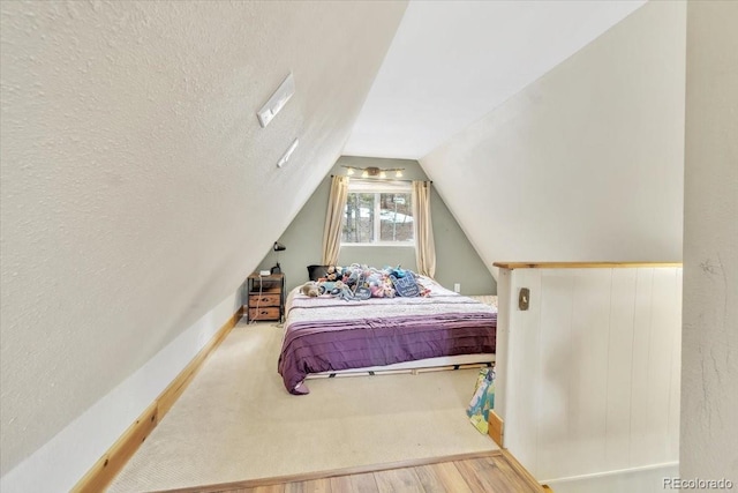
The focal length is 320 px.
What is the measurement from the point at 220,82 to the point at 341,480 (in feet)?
5.41

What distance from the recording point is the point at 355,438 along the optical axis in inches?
71.6

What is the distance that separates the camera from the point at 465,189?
166 inches

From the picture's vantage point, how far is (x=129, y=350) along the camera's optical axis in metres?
1.26

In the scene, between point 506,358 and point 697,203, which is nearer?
point 697,203

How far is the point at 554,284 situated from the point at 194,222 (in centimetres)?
174

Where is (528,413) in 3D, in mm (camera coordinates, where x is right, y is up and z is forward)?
(870, -911, 1741)

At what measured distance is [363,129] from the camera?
11.6 feet

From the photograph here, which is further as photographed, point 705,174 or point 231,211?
point 231,211

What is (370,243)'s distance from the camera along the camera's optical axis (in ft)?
16.8

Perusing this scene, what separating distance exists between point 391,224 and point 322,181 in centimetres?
130

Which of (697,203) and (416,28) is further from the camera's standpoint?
(416,28)

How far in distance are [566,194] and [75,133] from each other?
9.88ft

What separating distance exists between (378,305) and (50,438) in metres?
2.44

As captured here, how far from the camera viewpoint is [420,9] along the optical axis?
157 centimetres

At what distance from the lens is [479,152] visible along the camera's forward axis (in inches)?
134

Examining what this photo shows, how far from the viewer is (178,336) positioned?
89.4 inches

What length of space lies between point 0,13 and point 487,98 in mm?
2822

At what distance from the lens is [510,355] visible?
171 cm

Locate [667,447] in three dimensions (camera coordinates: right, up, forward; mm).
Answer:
(1799, -1211, 1929)

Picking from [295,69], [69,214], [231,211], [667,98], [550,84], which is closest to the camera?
[69,214]

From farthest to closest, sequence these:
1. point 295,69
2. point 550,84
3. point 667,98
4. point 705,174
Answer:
point 550,84 > point 667,98 > point 295,69 > point 705,174

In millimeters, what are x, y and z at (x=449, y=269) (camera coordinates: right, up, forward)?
(1314, -378, 5238)
